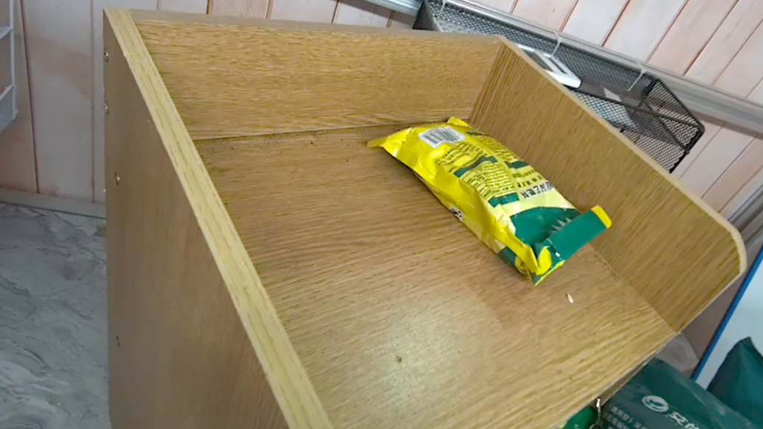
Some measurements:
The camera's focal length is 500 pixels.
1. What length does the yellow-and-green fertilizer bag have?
5.5 inches
